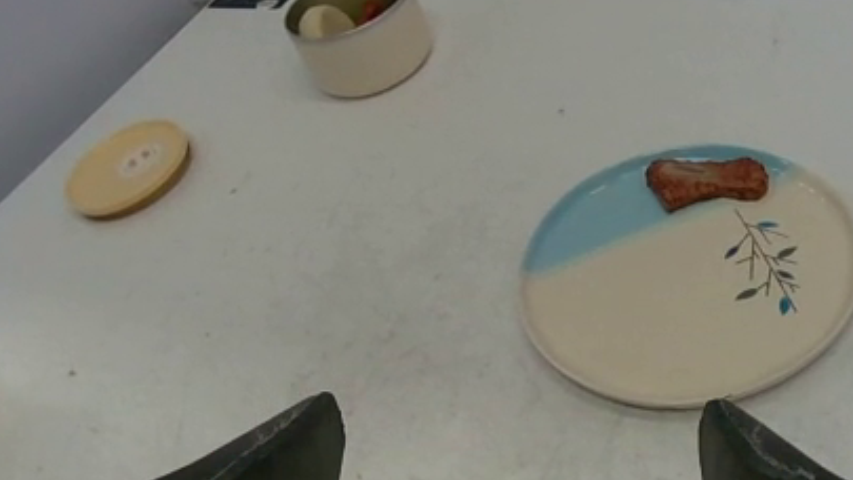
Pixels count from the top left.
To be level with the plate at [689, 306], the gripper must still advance 24 centimetres.
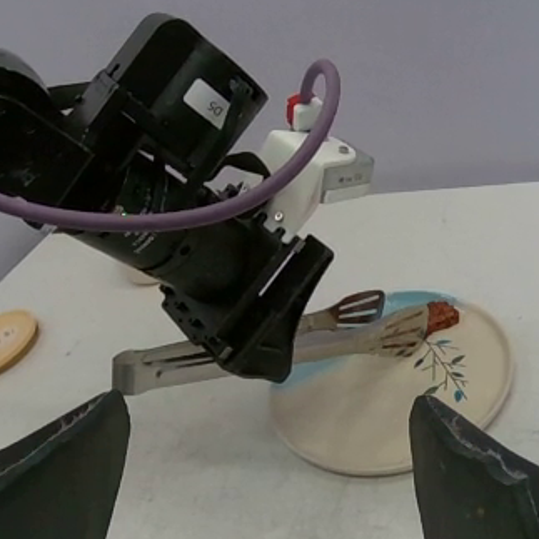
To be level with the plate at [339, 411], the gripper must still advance 22 centimetres.
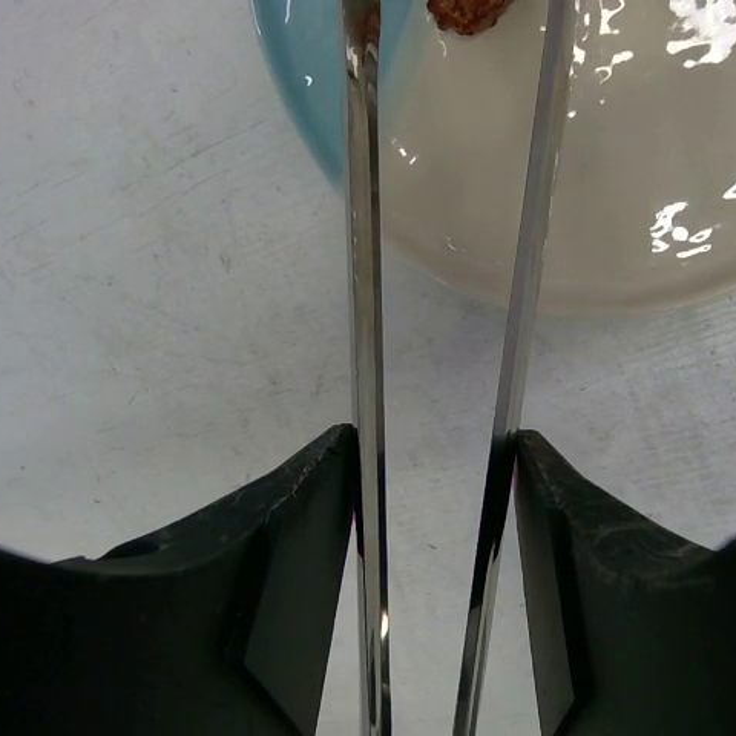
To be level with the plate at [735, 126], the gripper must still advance 9 centimetres.
